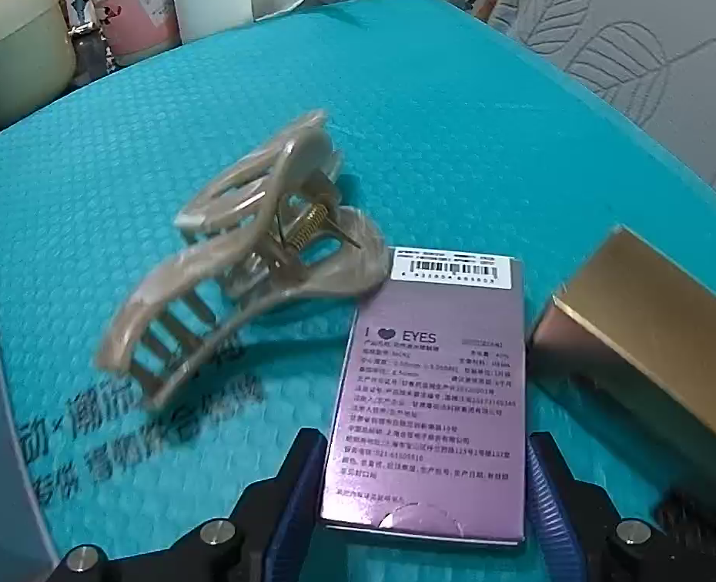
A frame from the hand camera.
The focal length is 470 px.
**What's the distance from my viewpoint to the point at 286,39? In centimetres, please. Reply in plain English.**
Measured from the camera, the point at 286,39 is 27.9 cm away.

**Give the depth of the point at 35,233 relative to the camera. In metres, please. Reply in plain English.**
The distance between the lens and the point at 35,233 is 0.191 m.

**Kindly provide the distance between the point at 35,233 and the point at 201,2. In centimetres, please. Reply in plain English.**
The distance separating the point at 35,233 and the point at 201,2 is roughly 21.1 cm.

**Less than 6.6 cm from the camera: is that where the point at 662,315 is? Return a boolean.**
False

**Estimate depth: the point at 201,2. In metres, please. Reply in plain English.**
The z-distance from the camera to the point at 201,2 is 0.290 m.

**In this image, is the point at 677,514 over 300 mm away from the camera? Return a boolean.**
False

